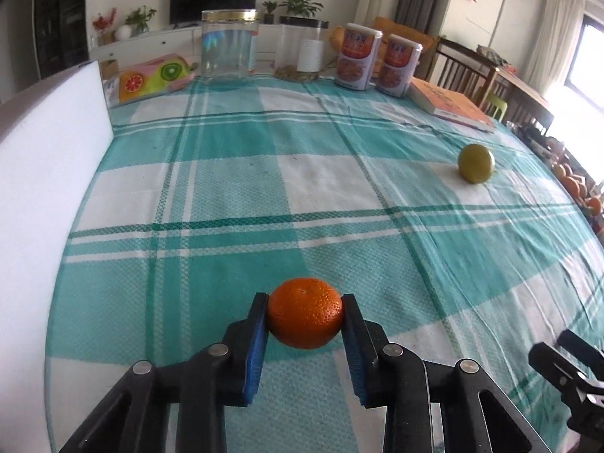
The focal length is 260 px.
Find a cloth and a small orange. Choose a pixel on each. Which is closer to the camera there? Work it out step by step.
Cloth: at (231, 175), depth ≈ 20.6 cm
Small orange: at (305, 312), depth ≈ 9.9 cm
Comparison: 9.9 < 20.6
Closer to the camera: small orange
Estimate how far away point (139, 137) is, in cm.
22.9
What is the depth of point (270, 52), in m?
2.080
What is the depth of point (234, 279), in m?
0.148
